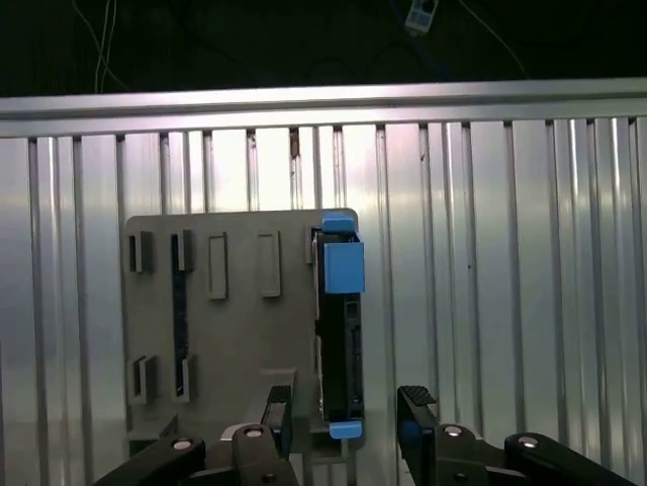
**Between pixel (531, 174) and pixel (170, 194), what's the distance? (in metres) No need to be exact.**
~0.34 m

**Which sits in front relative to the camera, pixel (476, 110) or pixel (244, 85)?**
pixel (476, 110)

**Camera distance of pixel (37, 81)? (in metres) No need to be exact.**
~1.20 m

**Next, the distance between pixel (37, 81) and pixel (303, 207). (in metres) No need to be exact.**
~1.27 m

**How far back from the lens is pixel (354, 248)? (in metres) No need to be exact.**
~0.21 m

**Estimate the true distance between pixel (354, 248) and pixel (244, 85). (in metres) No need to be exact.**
~1.13 m

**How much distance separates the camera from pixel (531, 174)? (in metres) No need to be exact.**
~0.37 m

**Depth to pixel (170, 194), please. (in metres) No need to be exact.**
~0.37 m

